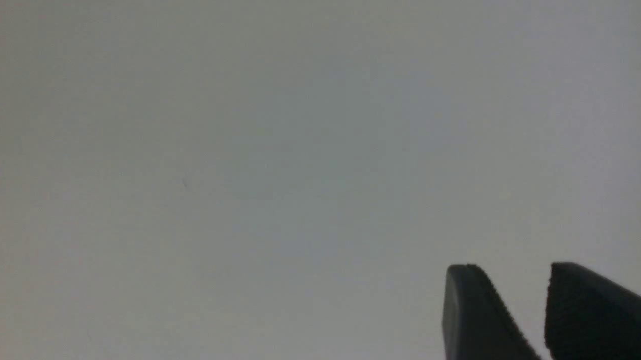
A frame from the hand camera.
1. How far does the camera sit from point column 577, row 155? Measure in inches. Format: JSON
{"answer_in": 20.9}
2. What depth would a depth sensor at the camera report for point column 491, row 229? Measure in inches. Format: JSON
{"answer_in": 21.2}
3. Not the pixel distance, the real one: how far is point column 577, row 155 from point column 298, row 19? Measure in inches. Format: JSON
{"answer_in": 14.2}
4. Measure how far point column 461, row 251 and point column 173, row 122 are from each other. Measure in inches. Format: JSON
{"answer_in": 14.8}
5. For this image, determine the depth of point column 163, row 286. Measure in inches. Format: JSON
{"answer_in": 22.1}
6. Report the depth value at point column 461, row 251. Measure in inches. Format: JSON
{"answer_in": 21.3}
